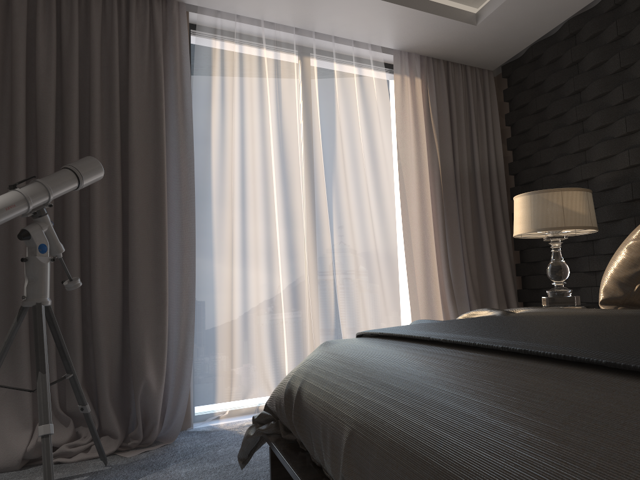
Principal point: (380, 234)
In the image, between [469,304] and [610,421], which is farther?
[469,304]

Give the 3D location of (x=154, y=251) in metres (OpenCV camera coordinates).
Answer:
(-1.21, 0.09, 2.95)

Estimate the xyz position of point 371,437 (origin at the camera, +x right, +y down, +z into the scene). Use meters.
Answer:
(-0.02, 0.40, 1.07)

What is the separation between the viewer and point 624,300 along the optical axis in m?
1.81

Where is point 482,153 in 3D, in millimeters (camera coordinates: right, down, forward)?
(819, -648, 4394)

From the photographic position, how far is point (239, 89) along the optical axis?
3.48 meters

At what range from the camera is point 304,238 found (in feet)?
11.5

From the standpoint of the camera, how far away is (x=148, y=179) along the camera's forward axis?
302 centimetres

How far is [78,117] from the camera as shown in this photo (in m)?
2.89

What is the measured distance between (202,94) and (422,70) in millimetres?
1709

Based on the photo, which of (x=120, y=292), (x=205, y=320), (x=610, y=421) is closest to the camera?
(x=610, y=421)

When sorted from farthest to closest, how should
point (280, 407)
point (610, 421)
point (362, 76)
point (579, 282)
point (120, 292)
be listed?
point (362, 76) > point (579, 282) > point (120, 292) > point (280, 407) > point (610, 421)

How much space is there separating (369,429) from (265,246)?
2442 millimetres

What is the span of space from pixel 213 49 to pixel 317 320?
5.98 ft

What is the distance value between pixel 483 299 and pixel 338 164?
1.51 metres

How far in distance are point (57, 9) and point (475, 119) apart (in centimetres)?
286

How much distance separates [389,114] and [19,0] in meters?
2.29

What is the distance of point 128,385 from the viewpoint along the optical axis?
2.89 m

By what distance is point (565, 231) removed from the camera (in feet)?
10.9

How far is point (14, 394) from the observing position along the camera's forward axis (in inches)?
101

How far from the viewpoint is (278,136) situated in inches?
141

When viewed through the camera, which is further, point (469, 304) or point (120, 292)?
point (469, 304)

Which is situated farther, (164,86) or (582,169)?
(582,169)
